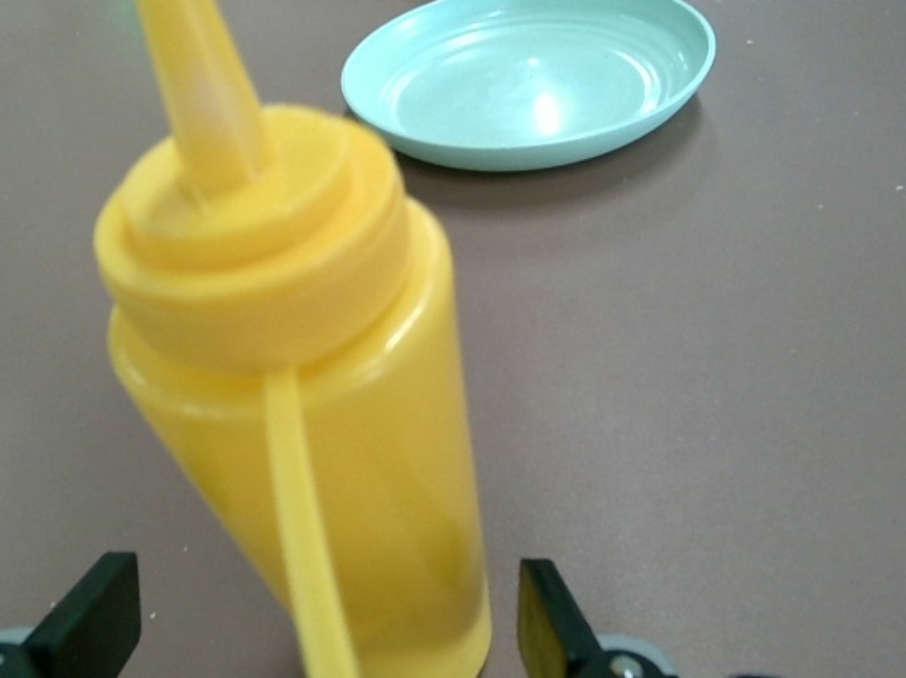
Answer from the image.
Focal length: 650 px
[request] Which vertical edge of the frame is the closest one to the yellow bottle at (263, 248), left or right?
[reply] left
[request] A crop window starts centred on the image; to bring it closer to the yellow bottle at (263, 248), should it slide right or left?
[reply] left
